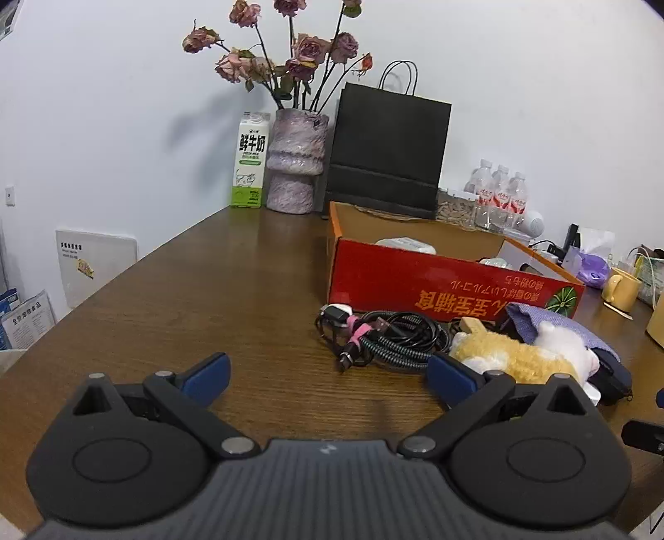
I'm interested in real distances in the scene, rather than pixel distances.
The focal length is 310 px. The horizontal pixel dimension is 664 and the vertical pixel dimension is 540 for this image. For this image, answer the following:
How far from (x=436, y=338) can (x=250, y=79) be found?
1.981ft

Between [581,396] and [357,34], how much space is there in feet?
2.871

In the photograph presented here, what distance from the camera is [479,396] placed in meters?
0.080

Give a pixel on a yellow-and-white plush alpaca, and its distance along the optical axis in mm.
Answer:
[514,353], 170 mm

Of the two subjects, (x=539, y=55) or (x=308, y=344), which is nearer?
(x=308, y=344)

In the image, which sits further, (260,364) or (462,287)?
(462,287)

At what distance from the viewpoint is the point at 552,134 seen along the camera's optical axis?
2.268ft

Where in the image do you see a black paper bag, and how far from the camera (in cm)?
[388,149], 64.7 cm

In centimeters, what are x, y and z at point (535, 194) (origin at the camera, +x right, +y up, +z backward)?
(62.6, 25.4, -76.7)

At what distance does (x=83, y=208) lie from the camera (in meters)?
0.801

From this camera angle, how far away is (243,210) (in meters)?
0.669

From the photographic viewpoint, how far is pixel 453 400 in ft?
0.355

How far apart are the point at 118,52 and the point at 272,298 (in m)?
1.004

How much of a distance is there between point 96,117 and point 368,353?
1.077 metres

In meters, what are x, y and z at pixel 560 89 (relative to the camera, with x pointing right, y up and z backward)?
(0.721, 0.590, -0.630)

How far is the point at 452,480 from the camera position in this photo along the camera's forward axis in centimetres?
4.7

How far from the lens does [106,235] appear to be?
83.1 centimetres

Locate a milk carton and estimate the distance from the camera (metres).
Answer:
[251, 160], 0.668 metres

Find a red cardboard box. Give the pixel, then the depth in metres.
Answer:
(435,286), 0.289 metres

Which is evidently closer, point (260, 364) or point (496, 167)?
point (260, 364)

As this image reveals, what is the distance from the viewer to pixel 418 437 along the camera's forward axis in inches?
2.47
